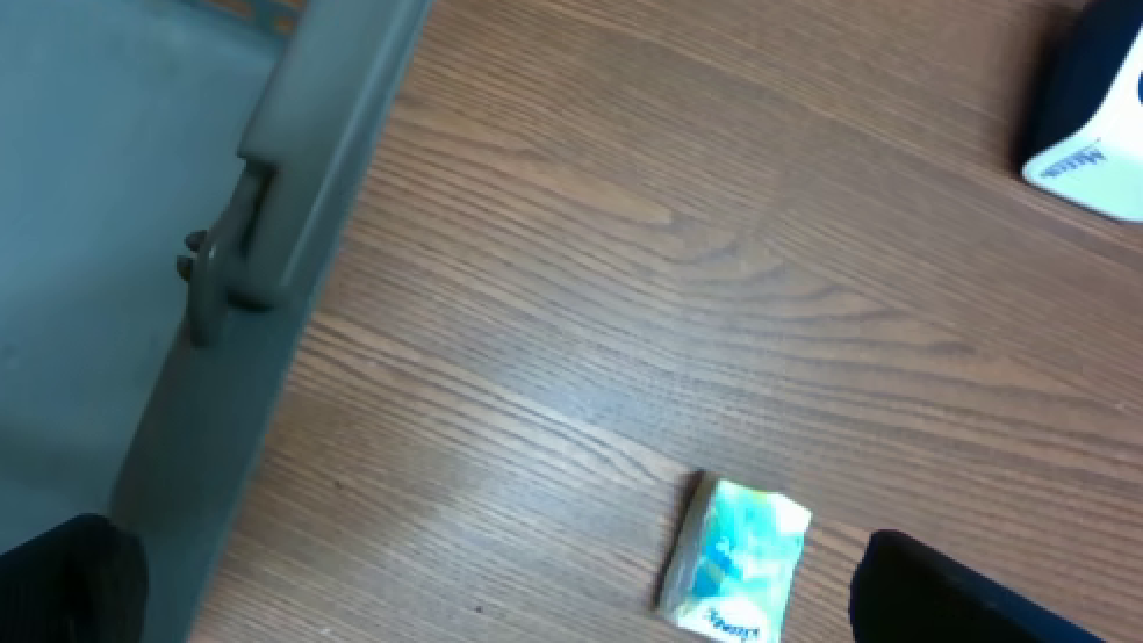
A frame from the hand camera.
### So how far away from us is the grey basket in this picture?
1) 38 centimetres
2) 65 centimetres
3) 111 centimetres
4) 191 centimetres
1)

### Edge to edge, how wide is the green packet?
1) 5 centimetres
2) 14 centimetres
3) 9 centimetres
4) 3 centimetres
1)

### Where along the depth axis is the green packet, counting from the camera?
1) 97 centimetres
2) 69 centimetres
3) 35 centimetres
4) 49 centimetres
3)

